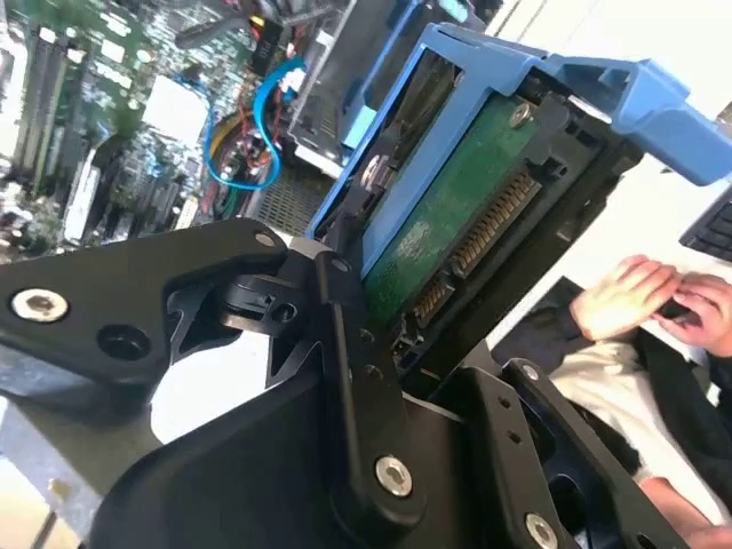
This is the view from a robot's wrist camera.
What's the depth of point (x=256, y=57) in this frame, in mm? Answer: 192 mm
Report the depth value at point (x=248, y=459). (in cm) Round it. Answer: 6 cm
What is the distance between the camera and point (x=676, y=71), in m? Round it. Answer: 0.41 m
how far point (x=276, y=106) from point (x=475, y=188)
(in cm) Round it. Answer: 28 cm
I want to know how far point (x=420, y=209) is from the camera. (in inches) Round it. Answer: 5 in
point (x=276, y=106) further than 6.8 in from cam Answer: yes
